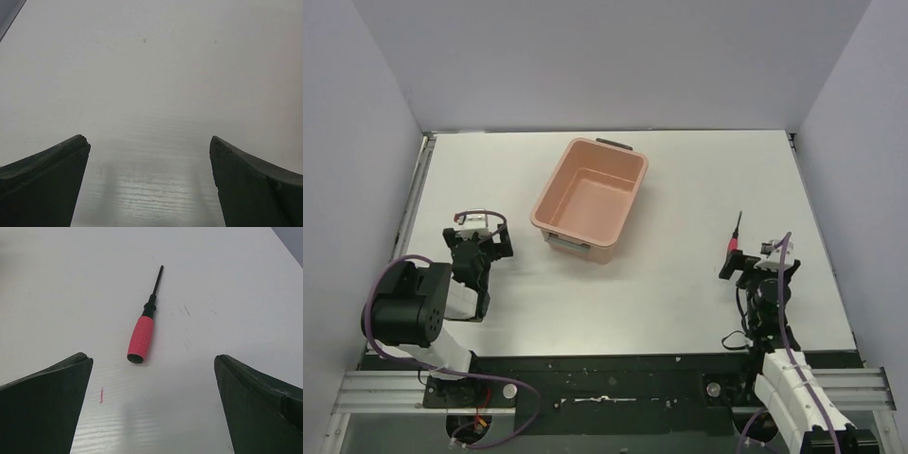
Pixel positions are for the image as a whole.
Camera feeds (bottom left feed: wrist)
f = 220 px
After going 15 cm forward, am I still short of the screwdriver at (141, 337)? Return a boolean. false
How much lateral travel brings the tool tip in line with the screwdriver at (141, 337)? 1.3 cm left
